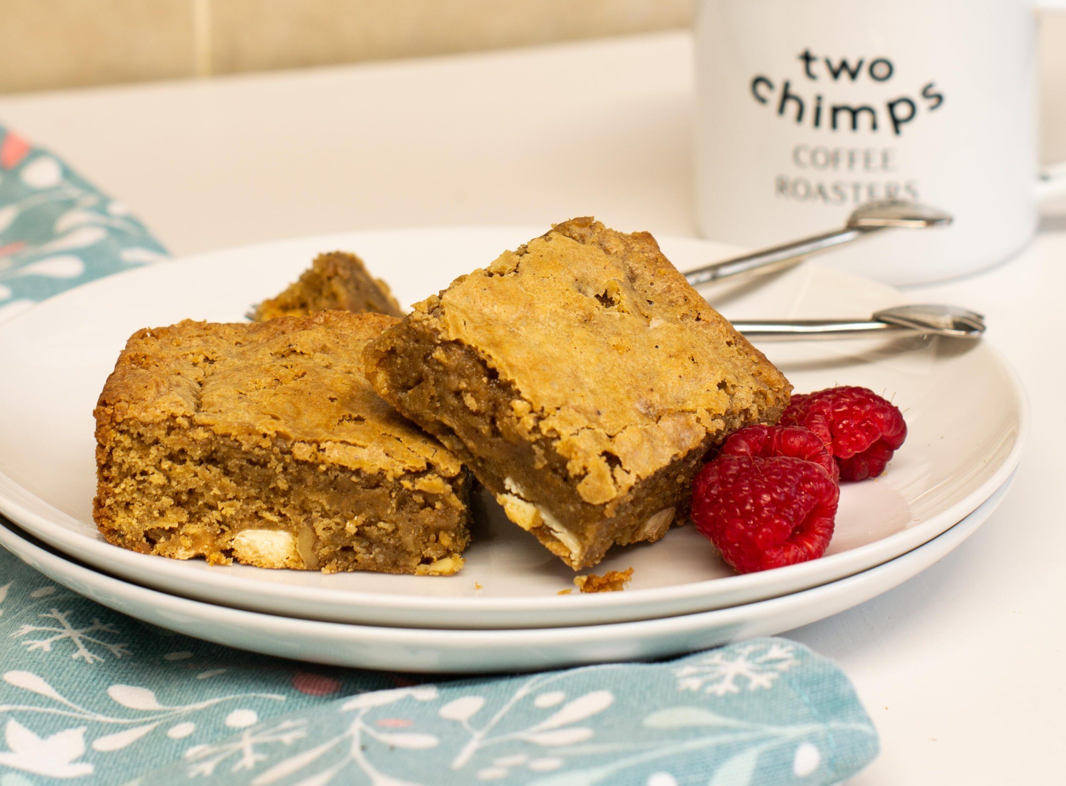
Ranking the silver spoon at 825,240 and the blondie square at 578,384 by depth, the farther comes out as the silver spoon.
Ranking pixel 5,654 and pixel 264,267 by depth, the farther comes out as pixel 264,267.
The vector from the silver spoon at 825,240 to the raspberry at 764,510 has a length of 12.2 cm.
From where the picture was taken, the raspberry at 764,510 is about 27.0 cm away.
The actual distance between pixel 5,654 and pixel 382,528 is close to 6.1 cm.
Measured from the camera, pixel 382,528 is 28.2 cm away.
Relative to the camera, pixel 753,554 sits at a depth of 26.9 cm.
